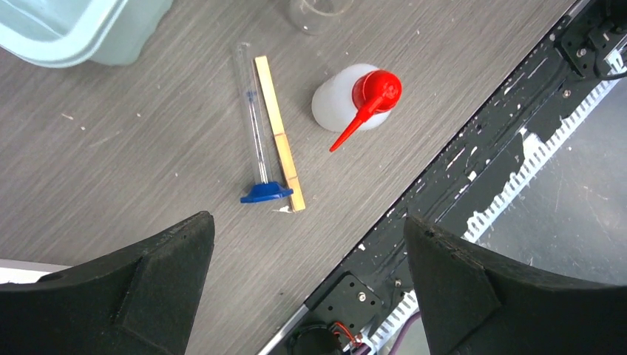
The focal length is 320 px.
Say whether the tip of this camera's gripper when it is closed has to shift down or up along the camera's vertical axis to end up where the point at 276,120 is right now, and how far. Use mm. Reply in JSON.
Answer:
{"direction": "up", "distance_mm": 84}

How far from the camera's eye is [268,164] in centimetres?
36.4

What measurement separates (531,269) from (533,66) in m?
0.45

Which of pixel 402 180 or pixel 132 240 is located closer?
pixel 132 240

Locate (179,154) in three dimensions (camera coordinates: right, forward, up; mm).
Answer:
(-147, 350, 27)

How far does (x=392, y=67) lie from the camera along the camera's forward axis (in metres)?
0.39

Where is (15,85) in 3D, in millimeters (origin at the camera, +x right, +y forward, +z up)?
(-292, 310, 92)

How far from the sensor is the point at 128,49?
11.12 inches

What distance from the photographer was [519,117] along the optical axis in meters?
0.43

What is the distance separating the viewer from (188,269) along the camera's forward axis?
0.388 ft

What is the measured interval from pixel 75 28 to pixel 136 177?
182mm

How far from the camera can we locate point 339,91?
28.2cm

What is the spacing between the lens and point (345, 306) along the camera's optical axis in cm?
40.9

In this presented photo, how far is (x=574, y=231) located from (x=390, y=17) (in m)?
0.42

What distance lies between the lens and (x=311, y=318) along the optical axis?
0.40m

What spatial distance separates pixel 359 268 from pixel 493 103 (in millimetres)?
280

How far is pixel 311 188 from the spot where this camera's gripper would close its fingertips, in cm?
23.6

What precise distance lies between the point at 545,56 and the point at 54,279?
549 millimetres

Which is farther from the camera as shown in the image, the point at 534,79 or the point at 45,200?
the point at 534,79

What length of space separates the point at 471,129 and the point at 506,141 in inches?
2.26

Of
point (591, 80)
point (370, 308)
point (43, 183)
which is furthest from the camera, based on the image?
point (591, 80)

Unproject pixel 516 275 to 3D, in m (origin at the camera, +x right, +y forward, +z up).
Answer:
(0.048, 0.074, -0.023)

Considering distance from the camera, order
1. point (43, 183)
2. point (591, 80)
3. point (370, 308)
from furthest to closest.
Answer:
point (591, 80) → point (370, 308) → point (43, 183)

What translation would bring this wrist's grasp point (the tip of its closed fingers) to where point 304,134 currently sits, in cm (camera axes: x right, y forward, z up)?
(-0.8, 22.5, 7.1)

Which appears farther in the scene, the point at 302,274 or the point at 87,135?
the point at 302,274

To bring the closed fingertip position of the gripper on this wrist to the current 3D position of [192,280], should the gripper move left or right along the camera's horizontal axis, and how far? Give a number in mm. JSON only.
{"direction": "left", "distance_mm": 44}

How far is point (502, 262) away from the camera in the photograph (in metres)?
0.09
